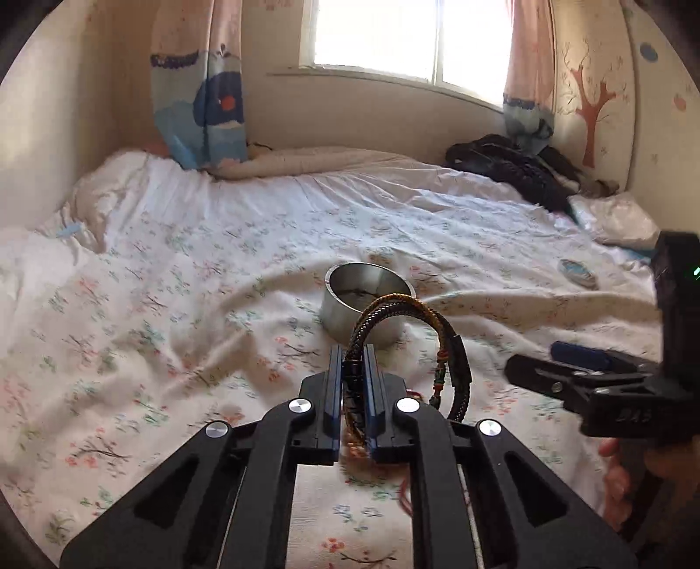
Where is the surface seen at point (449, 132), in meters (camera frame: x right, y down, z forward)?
(0.500, -0.752, 1.112)

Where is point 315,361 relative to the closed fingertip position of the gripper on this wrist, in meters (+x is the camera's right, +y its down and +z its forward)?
(-0.030, 0.038, 0.119)

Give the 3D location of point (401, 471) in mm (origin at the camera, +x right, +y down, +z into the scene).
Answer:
(41, 141, 166)

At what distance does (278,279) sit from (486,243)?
0.397 meters

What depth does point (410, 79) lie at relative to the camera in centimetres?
94.9

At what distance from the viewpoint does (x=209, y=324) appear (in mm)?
275

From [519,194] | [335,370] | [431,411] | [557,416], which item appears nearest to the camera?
[431,411]

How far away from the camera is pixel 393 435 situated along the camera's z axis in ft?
0.231

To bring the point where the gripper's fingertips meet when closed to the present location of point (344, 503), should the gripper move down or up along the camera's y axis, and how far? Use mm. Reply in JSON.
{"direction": "down", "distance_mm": 106}

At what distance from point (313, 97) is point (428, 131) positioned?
0.554m

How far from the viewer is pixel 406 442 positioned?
0.068 m

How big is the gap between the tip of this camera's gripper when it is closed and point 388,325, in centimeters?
14.9

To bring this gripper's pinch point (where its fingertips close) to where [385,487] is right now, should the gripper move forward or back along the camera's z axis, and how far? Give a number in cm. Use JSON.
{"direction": "forward", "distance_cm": 2.1}

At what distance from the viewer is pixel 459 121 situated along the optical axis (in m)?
1.086

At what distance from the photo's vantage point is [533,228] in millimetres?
621

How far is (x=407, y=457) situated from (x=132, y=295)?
41.5cm

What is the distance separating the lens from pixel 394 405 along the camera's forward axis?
7.9 centimetres

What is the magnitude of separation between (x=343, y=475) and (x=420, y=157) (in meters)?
1.286

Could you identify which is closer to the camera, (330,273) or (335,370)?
(335,370)

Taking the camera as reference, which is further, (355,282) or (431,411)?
(355,282)

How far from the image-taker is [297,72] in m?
0.842

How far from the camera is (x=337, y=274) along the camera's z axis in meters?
0.319

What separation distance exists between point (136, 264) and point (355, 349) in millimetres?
465

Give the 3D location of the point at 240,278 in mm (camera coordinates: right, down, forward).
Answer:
(-140, -9, 334)

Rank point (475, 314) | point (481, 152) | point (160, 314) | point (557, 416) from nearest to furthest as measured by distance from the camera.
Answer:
point (557, 416), point (160, 314), point (475, 314), point (481, 152)

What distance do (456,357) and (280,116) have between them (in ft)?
3.695

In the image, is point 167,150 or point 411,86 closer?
point 167,150
